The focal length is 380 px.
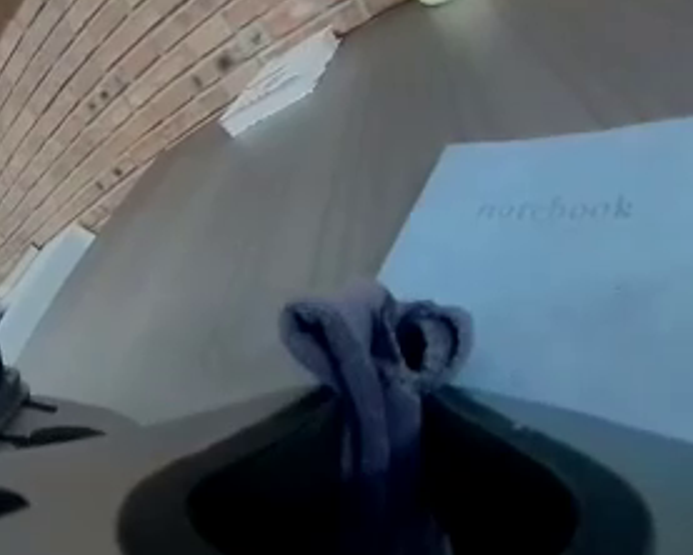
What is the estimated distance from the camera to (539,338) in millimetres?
125

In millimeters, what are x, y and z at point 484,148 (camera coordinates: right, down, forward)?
(80, -74, 201)

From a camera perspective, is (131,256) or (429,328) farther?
(131,256)

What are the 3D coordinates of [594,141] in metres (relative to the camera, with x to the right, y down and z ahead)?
(0.125, -0.066, 0.157)

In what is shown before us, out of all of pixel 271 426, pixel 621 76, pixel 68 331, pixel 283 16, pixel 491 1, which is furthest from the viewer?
pixel 283 16

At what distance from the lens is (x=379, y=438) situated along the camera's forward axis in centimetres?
10.4

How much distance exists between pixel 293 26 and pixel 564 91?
636mm

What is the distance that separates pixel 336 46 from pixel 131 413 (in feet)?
2.118

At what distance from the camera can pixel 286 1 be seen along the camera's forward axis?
608 millimetres

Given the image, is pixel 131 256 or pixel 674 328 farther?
pixel 131 256

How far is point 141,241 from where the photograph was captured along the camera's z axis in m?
0.505

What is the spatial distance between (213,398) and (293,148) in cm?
27.0

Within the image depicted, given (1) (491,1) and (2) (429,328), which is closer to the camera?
(2) (429,328)

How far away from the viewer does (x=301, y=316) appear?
0.343ft

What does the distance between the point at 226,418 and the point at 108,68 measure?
1008 millimetres

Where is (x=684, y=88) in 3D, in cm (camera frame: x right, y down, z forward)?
(18.8, -9.8, 14.3)

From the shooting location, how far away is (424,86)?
31.5 centimetres

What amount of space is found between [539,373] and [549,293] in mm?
32

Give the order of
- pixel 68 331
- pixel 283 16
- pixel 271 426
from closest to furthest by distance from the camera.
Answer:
pixel 271 426
pixel 68 331
pixel 283 16

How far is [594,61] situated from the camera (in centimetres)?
19.9

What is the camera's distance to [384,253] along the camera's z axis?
0.212 m

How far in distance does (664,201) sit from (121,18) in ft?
3.240

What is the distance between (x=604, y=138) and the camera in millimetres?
154
